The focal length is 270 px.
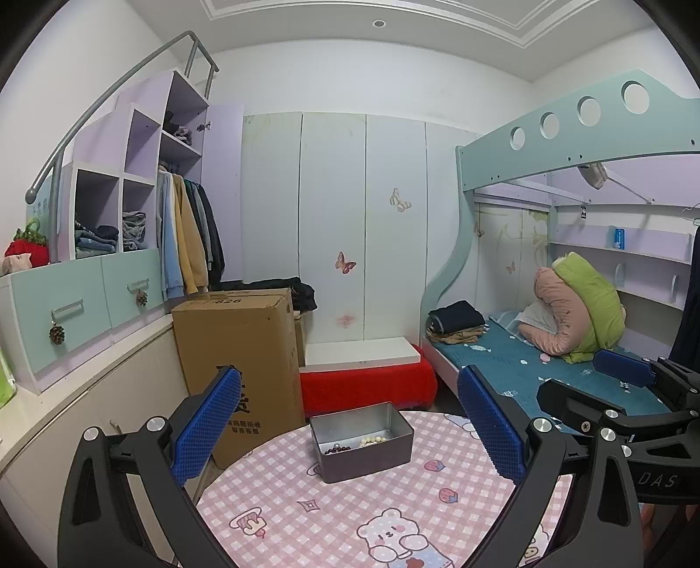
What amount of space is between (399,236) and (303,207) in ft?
2.045

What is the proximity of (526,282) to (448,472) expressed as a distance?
196.9 centimetres

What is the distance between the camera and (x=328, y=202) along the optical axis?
5.168ft

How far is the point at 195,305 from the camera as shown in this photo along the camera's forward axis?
94.2cm

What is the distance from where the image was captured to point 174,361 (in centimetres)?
88.0

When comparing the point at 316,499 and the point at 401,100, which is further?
the point at 401,100

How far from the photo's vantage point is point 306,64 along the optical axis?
135.2 centimetres

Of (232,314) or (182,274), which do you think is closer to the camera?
(232,314)

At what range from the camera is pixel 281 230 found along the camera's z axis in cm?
157.2

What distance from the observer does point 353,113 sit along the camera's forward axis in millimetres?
1470

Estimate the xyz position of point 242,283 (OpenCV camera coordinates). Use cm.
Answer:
(-65.1, -5.8, 152.3)

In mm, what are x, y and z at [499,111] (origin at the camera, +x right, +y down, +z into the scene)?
(1181, -1455, 1559)

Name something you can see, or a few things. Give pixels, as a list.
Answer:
- cardboard box (239, 363)
- grey metal tin (363, 441)

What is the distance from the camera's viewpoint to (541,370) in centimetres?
108.3

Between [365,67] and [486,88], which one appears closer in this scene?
[365,67]

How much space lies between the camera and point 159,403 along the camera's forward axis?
2.369 feet

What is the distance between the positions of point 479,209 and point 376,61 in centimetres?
131.0

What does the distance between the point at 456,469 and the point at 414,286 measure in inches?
57.38
